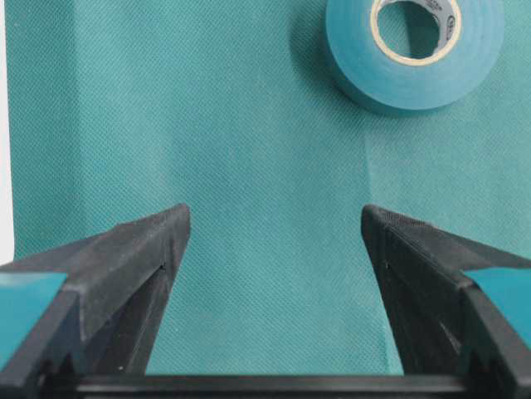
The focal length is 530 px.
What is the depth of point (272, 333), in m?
0.221
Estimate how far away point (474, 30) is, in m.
0.209
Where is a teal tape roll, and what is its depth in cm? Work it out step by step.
Position in the image: (386, 82)
Endpoints: (327, 56), (497, 56)
Apparent size = 497 − 327 = 170 px
True size ≈ 6.7 cm
Distance = focal length × true size ÷ apparent size = 530 × 6.7 ÷ 170 = 20.9 cm
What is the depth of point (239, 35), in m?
0.228
